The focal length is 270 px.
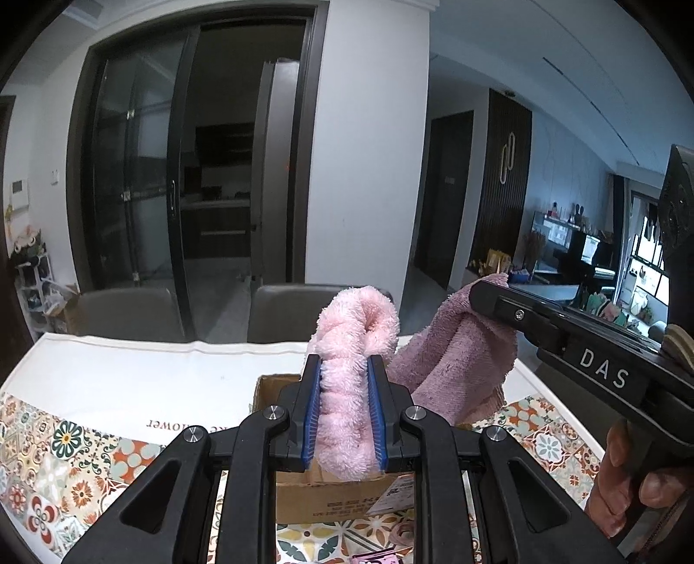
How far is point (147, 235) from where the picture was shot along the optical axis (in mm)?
1212

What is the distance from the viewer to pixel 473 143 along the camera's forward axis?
7.137ft

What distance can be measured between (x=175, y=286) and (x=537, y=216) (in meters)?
3.410

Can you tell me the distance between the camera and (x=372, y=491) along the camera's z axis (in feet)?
0.662

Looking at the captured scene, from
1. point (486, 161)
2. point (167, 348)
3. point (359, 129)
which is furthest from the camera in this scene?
point (486, 161)

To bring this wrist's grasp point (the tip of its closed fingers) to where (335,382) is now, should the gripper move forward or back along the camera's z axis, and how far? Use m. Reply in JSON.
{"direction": "back", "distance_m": 0.037}

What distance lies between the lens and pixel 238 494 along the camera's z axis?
0.043 m

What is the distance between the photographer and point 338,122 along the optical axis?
43.08 inches

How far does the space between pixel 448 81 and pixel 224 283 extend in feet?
10.350

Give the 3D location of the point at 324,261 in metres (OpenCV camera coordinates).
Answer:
(-0.102, -0.175, 1.396)

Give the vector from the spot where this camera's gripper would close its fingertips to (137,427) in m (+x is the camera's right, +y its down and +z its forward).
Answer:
(-0.359, 0.196, 0.185)

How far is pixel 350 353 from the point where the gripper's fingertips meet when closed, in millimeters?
30

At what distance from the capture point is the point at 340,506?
21.3 centimetres

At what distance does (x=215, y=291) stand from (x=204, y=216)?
114.7 centimetres

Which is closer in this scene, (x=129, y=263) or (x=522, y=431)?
(x=522, y=431)

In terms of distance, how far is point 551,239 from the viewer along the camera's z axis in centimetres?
251.5

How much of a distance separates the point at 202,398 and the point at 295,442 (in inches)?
18.00

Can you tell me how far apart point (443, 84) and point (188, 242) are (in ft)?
11.532

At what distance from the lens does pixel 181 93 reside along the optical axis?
89.8 cm

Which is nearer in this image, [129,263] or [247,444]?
[247,444]

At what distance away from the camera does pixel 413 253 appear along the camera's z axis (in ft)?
11.960

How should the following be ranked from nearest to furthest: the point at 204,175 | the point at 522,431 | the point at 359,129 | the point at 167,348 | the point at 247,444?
the point at 247,444 < the point at 522,431 < the point at 167,348 < the point at 359,129 < the point at 204,175

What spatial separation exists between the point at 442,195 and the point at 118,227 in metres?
3.208

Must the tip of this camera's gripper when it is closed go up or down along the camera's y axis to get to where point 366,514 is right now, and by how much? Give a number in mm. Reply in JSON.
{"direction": "down", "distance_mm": 234}

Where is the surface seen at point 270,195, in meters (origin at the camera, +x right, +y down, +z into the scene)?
(-0.403, -0.547, 1.363)

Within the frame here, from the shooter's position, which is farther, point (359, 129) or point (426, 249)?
point (426, 249)

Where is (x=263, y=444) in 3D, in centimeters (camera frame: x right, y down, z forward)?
(-2.1, 3.9, 6.0)
